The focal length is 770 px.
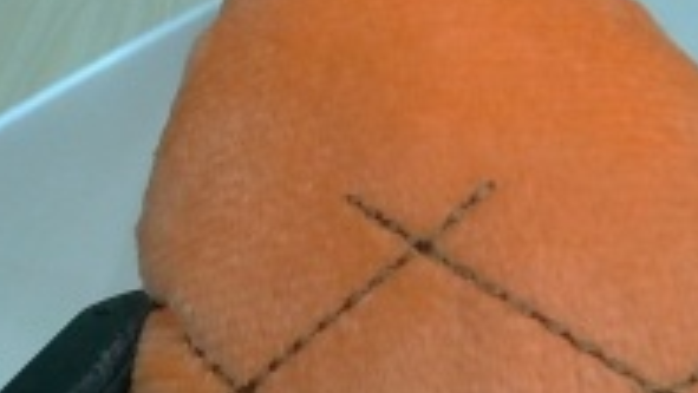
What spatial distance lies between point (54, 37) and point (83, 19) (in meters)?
0.015

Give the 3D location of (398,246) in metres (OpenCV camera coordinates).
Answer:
(0.004, 0.004, 0.067)

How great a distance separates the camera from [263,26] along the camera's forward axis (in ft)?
0.269

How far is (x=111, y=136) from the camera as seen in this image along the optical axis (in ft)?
0.535

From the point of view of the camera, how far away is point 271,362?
2.64 inches

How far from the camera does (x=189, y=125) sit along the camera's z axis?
0.265 feet

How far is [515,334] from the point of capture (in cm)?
6.2

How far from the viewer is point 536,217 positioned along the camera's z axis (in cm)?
6.5

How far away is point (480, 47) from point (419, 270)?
2.3cm

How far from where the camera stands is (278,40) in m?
0.080

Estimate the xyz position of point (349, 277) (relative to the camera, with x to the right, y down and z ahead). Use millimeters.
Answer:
(0, 7, 67)

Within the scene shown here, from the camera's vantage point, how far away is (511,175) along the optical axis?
0.221ft

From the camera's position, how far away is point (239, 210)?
0.073 meters

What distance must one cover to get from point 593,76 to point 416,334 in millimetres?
30

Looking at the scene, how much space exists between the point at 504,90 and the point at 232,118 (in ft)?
0.088

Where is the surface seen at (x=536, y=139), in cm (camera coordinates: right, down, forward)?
(1.7, -0.5, 6.9)

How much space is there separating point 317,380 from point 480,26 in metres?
0.037

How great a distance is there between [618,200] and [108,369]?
0.050 meters
